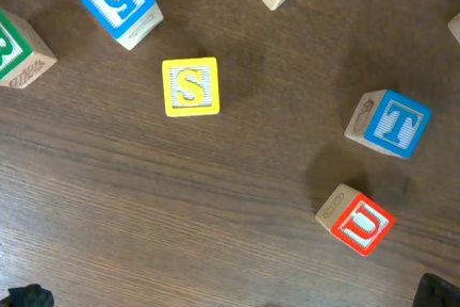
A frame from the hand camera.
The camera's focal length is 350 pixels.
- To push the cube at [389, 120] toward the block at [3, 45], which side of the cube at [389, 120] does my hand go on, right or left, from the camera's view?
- right
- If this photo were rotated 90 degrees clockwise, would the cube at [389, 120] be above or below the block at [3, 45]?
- below
